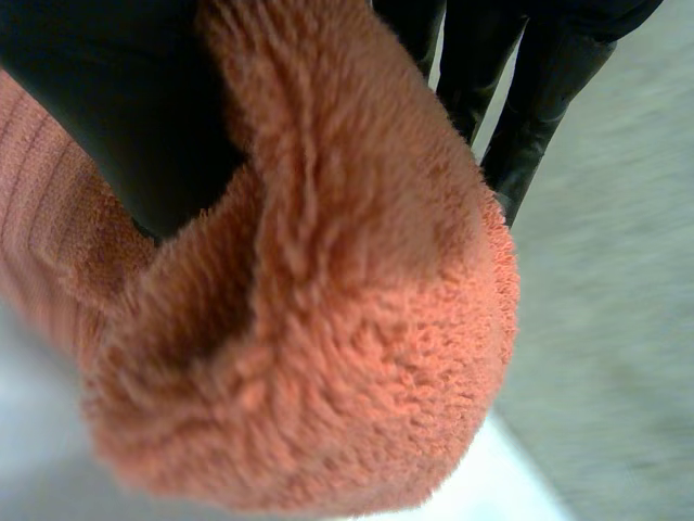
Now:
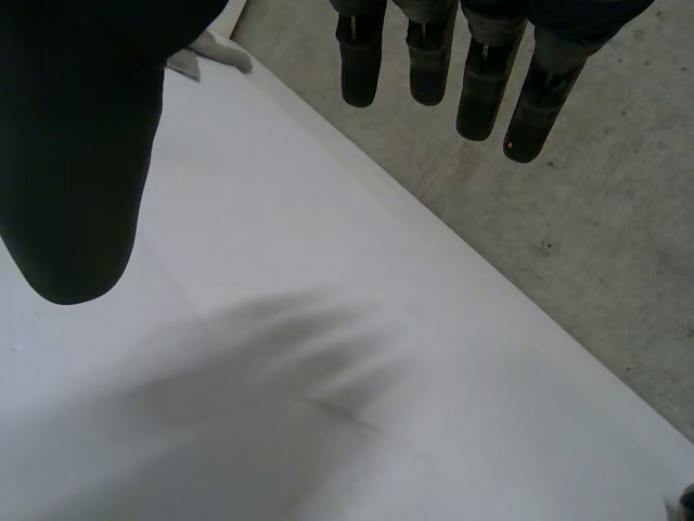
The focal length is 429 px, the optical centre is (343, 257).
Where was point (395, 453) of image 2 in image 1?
out of view
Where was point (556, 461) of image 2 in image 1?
out of view
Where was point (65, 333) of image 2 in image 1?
out of view
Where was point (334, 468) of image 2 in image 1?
out of view
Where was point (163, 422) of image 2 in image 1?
out of view
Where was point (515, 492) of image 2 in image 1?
out of view
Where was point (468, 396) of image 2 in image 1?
out of view
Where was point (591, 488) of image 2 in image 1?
out of view
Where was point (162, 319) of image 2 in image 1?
out of view
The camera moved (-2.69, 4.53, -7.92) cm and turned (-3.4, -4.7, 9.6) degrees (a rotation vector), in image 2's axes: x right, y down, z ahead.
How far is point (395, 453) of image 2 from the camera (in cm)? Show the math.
Same point in image 1: out of view, so can't triangulate
Estimated depth ≈ 21.6 cm
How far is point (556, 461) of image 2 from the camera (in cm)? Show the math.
Same point in image 1: out of view, so can't triangulate
Estimated depth ≈ 29.9 cm
